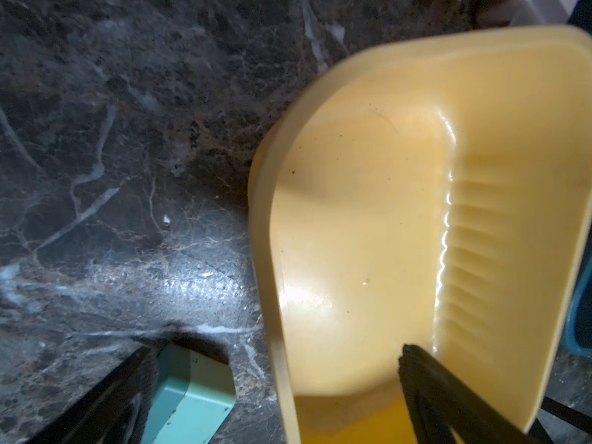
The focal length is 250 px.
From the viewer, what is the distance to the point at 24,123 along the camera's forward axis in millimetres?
92

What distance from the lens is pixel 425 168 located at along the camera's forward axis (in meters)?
0.17

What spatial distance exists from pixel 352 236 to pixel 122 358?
151 mm

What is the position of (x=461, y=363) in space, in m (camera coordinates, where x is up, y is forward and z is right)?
(-0.101, 0.204, 0.126)

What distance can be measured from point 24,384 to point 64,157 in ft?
0.37

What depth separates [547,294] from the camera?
15.2 cm

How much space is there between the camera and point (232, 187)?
0.13 meters

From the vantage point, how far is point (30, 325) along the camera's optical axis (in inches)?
4.41

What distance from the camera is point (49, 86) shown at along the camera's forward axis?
0.09 m

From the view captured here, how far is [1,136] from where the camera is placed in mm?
90

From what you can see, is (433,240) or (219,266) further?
(433,240)

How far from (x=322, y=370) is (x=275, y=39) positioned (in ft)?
0.66

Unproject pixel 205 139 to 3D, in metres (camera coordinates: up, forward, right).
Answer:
(0.038, 0.119, -0.045)

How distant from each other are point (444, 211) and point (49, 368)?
0.834 feet

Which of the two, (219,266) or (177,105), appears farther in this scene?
(219,266)

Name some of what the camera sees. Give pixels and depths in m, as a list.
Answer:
- teal-green plug [190,396]: 0.125 m

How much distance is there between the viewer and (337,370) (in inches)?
7.61

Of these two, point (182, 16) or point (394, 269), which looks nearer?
point (182, 16)
